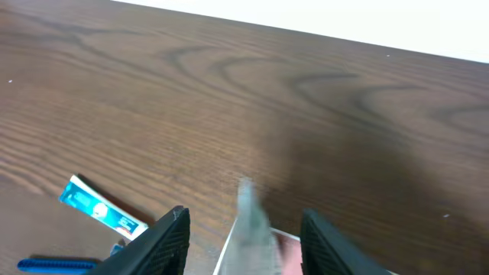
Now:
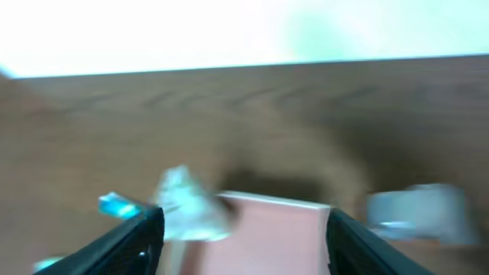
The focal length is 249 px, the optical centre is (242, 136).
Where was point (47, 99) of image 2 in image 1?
[19, 14]
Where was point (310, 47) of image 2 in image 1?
[441, 24]
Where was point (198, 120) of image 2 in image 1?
[242, 93]
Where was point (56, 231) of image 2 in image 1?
out of view
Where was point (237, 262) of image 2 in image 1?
out of view
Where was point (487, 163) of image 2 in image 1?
out of view
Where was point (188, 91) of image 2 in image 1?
[232, 49]
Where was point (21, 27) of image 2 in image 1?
out of view
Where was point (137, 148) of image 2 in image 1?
[141, 114]
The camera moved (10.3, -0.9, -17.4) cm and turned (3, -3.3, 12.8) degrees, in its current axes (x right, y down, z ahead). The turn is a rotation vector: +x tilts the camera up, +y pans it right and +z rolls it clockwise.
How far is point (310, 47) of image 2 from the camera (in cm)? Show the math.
Same point in image 1: (441, 24)
Lens distortion: small
Corrected for the turn = (441, 24) rotated by (-3, 3.3, -12.8) degrees = (430, -9)
Shift in x = 430 - 310 = 120 px
Pixels from centre = 430 - 242 = 188 px
Depth = (focal length · move right - pixels from centre · move ahead) / shift = (249 · 10.3 - 188 · (-17.4)) / 120 = (2564.7 - (-3271.2)) / 120 = 5835.9 / 120 = 48.6 cm
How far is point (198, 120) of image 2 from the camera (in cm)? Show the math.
Same point in image 1: (242, 93)
Lens distortion: small
Corrected for the turn = (242, 93) rotated by (-3, 3.3, -12.8) degrees = (248, 106)
Shift in x = 248 - 198 = 50 px
Pixels from centre = 248 - 242 = 6 px
Depth = (focal length · move right - pixels from centre · move ahead) / shift = (249 · 10.3 - 6 · (-17.4)) / 50 = (2564.7 - (-104.4)) / 50 = 2669.1 / 50 = 53.4 cm
